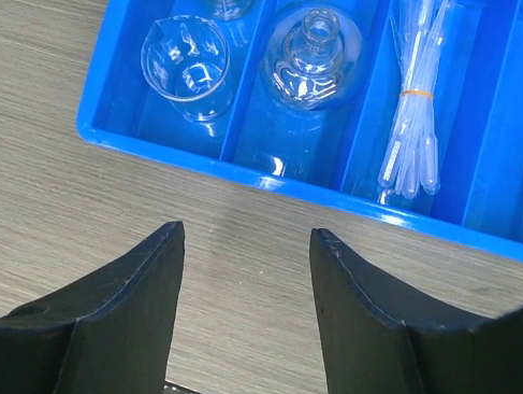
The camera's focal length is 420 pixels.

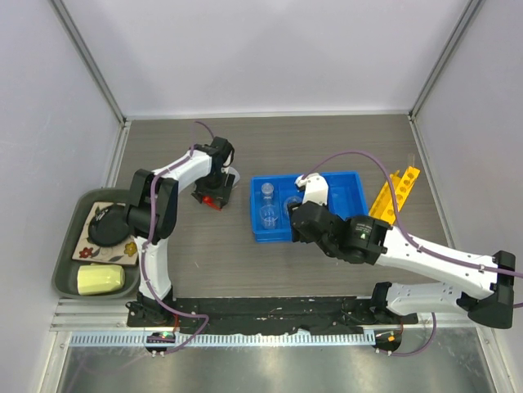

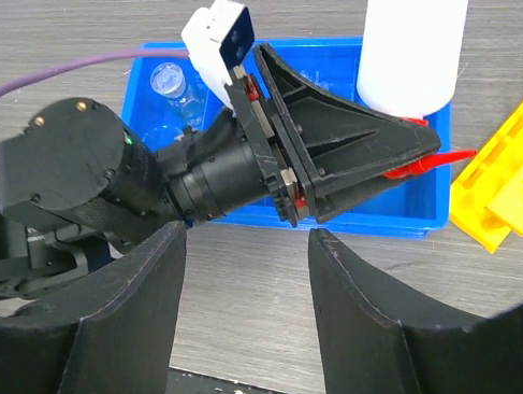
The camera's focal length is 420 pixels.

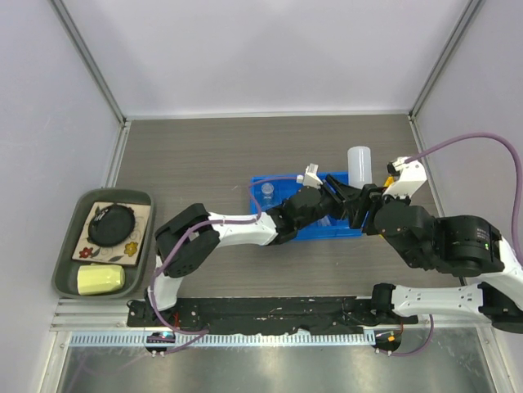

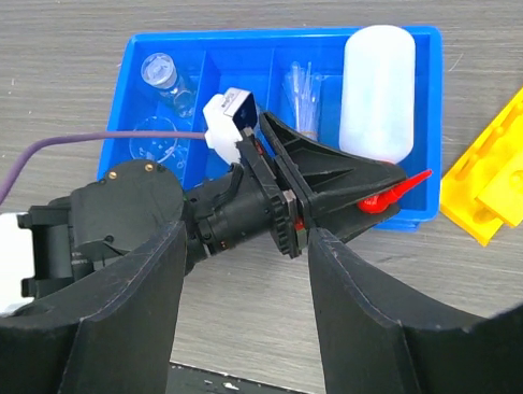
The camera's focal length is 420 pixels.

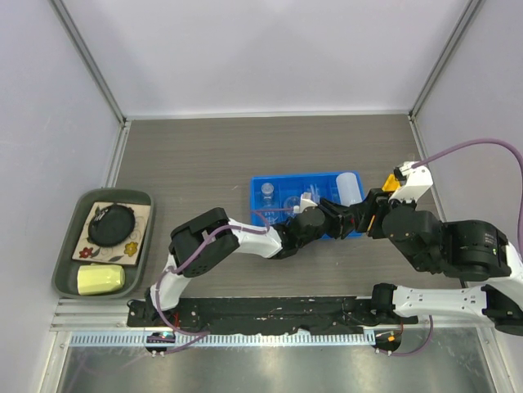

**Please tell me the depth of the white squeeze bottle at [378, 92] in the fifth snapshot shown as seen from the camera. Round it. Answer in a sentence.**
In camera coordinates, the white squeeze bottle at [378, 92] in the fifth snapshot shown has a depth of 0.33 m.

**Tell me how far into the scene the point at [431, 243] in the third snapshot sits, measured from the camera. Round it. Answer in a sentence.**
Looking through the camera, the point at [431, 243] in the third snapshot is about 0.46 m away.

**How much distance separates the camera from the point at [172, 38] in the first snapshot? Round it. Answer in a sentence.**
The estimated depth of the point at [172, 38] in the first snapshot from the camera is 0.28 m.

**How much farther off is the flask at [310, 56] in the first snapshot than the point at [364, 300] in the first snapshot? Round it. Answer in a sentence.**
The range offset of the flask at [310, 56] in the first snapshot beyond the point at [364, 300] in the first snapshot is 0.19 m.

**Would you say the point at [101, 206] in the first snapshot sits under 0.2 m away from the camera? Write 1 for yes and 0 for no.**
0

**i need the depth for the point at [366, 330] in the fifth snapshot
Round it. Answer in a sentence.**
By my estimate, the point at [366, 330] in the fifth snapshot is 0.08 m from the camera.

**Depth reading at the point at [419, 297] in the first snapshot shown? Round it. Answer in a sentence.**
The depth of the point at [419, 297] in the first snapshot shown is 0.09 m.

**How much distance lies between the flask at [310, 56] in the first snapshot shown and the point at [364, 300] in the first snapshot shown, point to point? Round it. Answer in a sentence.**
A string stretched from the flask at [310, 56] in the first snapshot shown to the point at [364, 300] in the first snapshot shown would measure 0.22 m.

